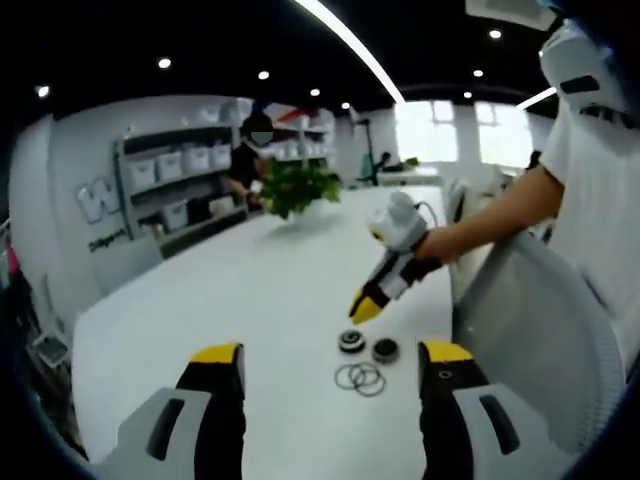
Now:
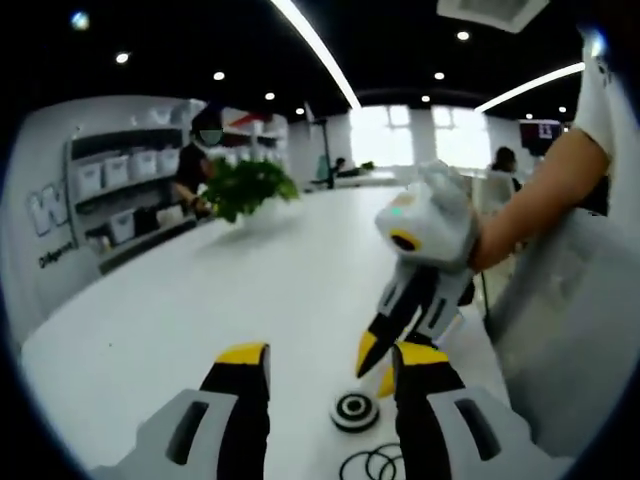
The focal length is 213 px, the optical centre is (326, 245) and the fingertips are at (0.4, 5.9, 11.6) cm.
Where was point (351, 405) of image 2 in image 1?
[349, 336]
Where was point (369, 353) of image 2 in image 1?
[356, 302]
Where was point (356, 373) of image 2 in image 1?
[349, 314]
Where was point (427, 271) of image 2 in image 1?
[395, 254]
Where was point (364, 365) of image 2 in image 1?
[353, 309]
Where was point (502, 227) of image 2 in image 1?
[450, 236]
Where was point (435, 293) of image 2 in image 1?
[393, 267]
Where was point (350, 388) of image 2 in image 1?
[349, 328]
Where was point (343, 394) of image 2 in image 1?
[345, 331]
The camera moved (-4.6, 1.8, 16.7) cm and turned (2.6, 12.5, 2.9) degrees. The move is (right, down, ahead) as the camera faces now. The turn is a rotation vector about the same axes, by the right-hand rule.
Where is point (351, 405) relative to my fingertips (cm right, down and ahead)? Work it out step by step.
Match in image 1: (349, 336)
Lens distortion: too large to triangulate
Depth ≈ 14.6 cm
Right of the camera ≈ 2.2 cm
Down from the camera ≈ 13.9 cm
From the fingertips = (right, down, depth) − fingertips = (2.2, 13.9, 14.6) − (0.4, 5.9, 11.6) = (1.8, 8.0, 3.0) cm
Between the fingers? no
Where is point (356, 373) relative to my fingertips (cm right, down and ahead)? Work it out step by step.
Match in image 1: (349, 314)
Lens distortion: too large to triangulate
Depth ≈ 17.9 cm
Right of the camera ≈ 2.9 cm
Down from the camera ≈ 12.4 cm
From the fingertips = (right, down, depth) − fingertips = (2.9, 12.4, 17.9) − (0.4, 5.9, 11.6) = (2.5, 6.5, 6.3) cm
Between the fingers? no
